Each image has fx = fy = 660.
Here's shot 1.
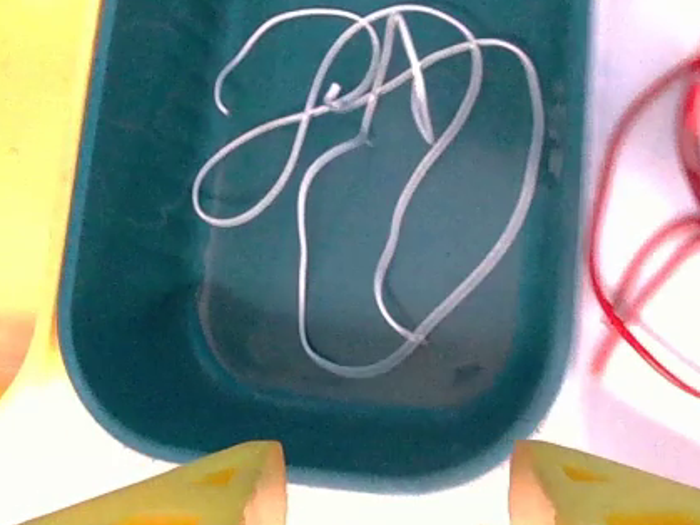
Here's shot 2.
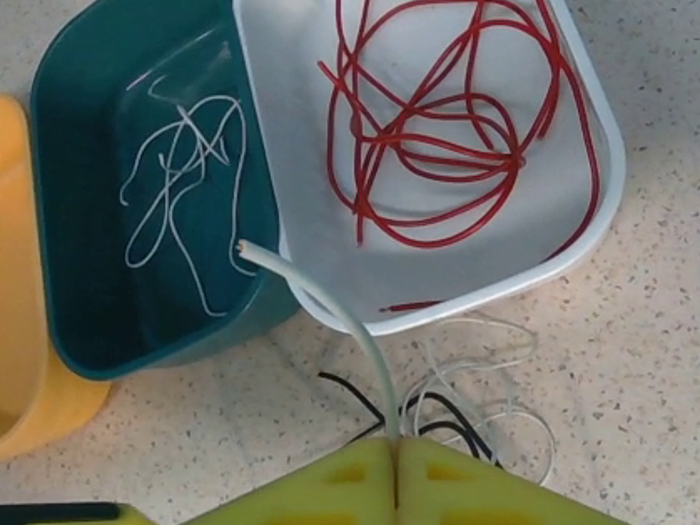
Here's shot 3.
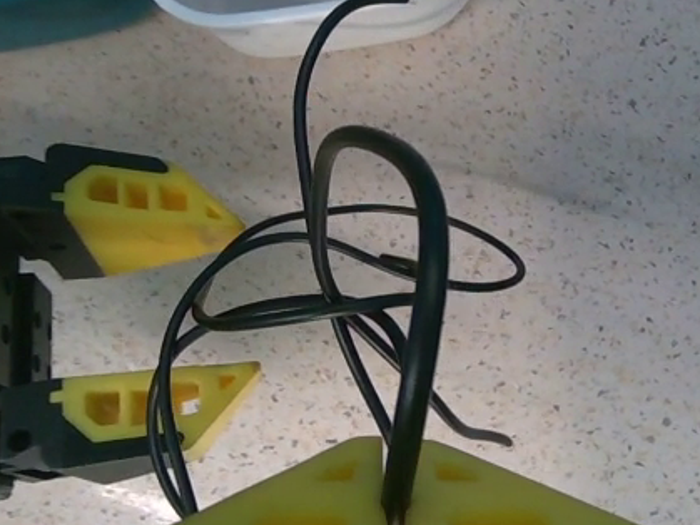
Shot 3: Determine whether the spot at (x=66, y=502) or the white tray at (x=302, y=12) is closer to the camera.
The white tray at (x=302, y=12).
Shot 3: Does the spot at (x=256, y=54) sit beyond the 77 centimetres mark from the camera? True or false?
False.
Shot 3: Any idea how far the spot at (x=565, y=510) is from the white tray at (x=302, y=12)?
23.9 centimetres.
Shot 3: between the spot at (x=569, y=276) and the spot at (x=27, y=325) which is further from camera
The spot at (x=569, y=276).
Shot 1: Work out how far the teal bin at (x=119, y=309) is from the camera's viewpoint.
23.7 centimetres.
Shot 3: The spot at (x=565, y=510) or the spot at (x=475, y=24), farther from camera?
The spot at (x=475, y=24).
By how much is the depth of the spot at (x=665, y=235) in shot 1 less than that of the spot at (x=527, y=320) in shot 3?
6.6 centimetres.
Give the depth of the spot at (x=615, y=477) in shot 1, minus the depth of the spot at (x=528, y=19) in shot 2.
-26.6 centimetres.
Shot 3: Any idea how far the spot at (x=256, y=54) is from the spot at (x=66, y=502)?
24.0 centimetres.
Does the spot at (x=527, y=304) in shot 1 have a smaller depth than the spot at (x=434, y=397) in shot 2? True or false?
True.
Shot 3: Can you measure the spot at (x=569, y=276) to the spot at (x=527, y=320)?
2.7 centimetres.
